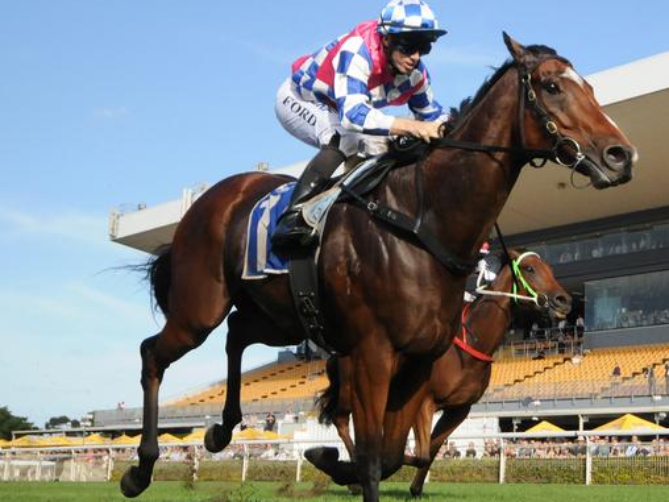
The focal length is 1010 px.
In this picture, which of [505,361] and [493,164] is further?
[505,361]

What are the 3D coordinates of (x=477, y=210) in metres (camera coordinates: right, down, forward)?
(0.72, -0.21, 5.06)

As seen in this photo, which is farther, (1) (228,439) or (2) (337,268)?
(1) (228,439)

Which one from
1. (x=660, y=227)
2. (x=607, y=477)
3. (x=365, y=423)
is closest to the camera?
(x=365, y=423)

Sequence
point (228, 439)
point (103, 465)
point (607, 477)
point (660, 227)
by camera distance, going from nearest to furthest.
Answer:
point (228, 439) < point (607, 477) < point (103, 465) < point (660, 227)

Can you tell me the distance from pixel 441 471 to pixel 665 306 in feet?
68.0

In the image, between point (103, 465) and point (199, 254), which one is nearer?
point (199, 254)

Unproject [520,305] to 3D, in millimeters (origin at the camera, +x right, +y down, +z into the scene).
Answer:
(1884, 546, 10192)

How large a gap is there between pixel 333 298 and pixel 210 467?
15.6 m

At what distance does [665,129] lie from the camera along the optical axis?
3038 cm

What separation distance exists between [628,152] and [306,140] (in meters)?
2.41

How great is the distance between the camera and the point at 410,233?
5076 mm

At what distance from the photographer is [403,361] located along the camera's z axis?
16.7 ft

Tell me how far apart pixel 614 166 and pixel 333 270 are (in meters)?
1.51

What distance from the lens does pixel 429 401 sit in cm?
905

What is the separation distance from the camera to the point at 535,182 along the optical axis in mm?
35441

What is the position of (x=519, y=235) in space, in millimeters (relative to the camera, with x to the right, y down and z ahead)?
(7951, -679, 43285)

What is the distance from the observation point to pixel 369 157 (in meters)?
5.68

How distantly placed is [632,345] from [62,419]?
4065 cm

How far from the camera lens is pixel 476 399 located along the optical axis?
9.45 metres

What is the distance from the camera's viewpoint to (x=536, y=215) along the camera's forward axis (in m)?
39.7

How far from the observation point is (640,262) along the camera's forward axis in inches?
1446

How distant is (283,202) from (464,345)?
13.6 feet
